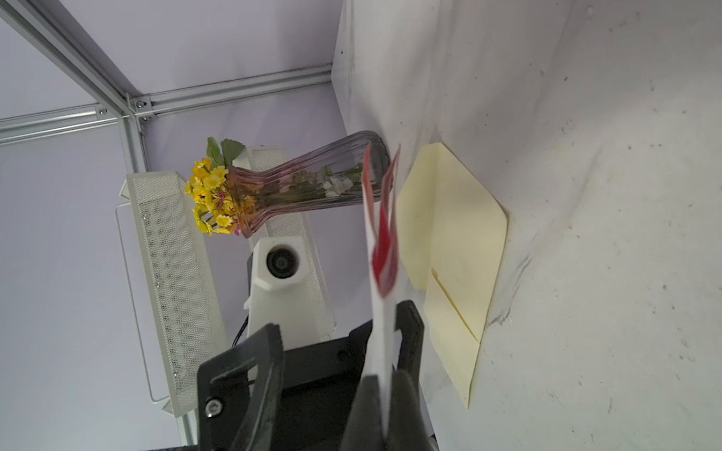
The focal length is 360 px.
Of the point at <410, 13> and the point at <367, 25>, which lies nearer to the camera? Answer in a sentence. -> It looks like the point at <410, 13> is nearer.
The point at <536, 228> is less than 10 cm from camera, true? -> No.
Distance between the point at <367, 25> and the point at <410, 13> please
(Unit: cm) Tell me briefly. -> Roughly 13.9 cm in a straight line.
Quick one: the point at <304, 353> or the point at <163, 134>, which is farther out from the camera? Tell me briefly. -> The point at <163, 134>, by depth.
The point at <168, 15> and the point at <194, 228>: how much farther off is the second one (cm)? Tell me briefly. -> Looks like 13.6 cm.
